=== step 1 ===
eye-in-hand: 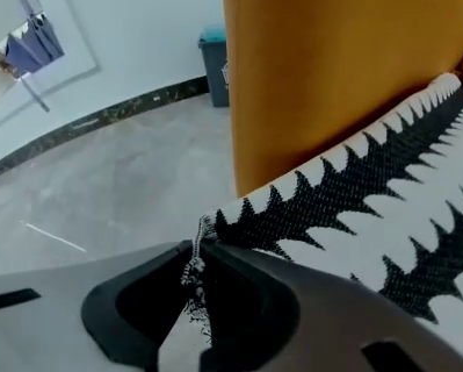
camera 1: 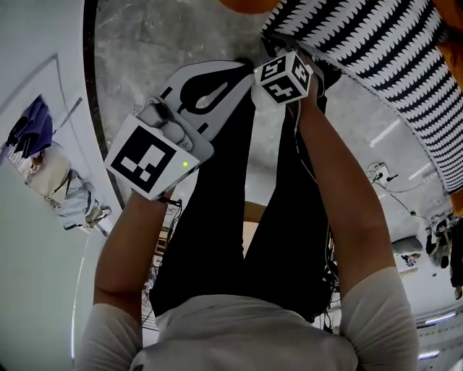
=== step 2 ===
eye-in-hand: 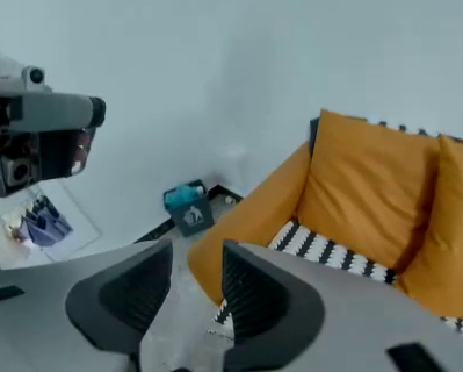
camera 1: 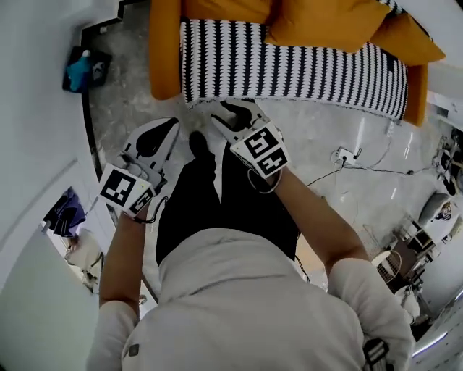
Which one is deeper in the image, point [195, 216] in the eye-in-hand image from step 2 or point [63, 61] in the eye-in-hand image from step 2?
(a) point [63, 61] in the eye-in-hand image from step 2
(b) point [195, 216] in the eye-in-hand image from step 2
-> b
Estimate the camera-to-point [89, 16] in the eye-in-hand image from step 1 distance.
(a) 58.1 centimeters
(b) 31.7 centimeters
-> b
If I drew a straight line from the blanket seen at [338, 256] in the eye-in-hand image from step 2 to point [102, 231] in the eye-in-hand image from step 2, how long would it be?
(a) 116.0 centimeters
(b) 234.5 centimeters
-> a
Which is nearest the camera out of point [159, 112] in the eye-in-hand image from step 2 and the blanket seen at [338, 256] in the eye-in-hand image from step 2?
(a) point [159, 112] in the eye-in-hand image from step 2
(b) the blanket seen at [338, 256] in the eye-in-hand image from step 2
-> b
